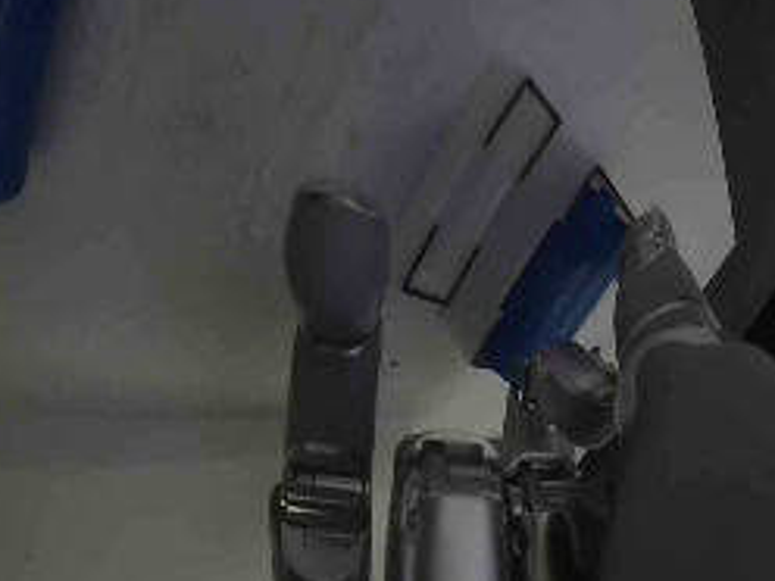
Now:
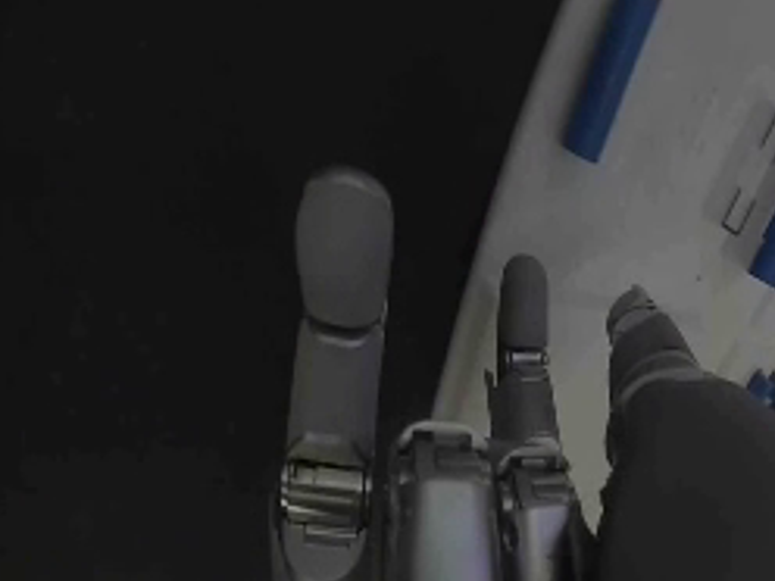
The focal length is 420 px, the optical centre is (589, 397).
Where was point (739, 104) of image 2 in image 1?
[447, 59]
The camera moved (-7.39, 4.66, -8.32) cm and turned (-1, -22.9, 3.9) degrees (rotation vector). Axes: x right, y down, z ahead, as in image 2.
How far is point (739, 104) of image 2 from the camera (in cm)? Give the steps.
Same point in image 1: (447, 59)
Lens distortion: too large to triangulate
Estimated depth ≈ 17.4 cm
